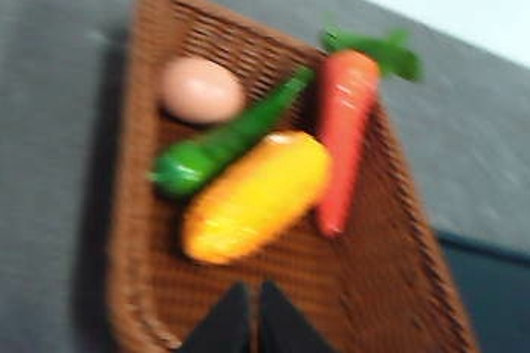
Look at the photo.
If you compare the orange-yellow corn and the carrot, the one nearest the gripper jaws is the orange-yellow corn.
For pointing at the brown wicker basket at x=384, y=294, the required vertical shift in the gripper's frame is down.
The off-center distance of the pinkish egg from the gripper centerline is 34 millimeters left.
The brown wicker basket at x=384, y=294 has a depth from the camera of 407 millimeters.
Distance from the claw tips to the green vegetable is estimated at 300 millimeters.
